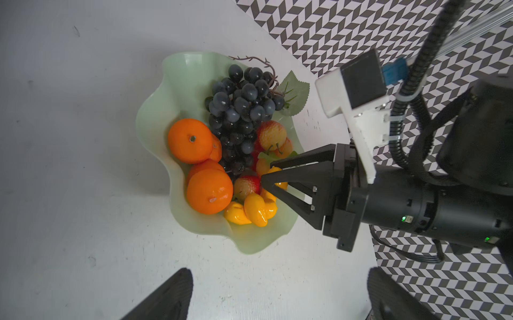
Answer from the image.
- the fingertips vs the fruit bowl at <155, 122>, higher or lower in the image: lower
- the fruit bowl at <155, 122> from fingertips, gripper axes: 10 cm to the left, then 5 cm up, then 9 cm forward
